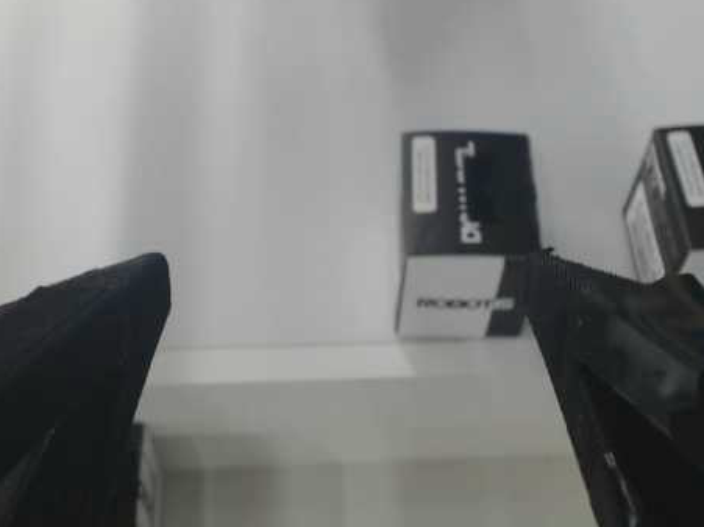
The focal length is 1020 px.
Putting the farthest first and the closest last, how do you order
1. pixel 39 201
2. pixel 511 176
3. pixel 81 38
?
pixel 81 38 > pixel 39 201 > pixel 511 176

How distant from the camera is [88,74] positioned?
46.1cm

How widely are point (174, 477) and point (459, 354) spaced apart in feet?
0.449

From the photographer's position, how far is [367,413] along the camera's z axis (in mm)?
404

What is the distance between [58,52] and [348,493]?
241 millimetres

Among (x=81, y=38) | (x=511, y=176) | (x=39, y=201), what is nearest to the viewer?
(x=511, y=176)

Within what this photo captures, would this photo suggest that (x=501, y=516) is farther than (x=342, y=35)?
No

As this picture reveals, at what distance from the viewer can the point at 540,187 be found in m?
0.433

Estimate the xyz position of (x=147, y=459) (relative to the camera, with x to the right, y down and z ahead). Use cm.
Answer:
(-8.0, 7.6, 39.5)

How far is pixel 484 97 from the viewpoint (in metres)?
0.460

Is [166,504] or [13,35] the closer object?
[166,504]

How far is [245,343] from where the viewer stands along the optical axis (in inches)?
15.22

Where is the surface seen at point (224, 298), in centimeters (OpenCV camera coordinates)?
(-5.0, 1.4, 39.7)

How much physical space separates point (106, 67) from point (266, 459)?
192 millimetres

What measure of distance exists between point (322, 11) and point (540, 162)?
0.433ft

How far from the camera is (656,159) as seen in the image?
38.3 cm

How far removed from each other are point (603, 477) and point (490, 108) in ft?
1.110

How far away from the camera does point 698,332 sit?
10.6 centimetres

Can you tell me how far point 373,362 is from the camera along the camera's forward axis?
384 millimetres

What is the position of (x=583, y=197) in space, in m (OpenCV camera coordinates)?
(0.098, -0.028, 0.430)

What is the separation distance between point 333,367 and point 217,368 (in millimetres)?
43

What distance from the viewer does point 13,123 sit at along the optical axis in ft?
1.456
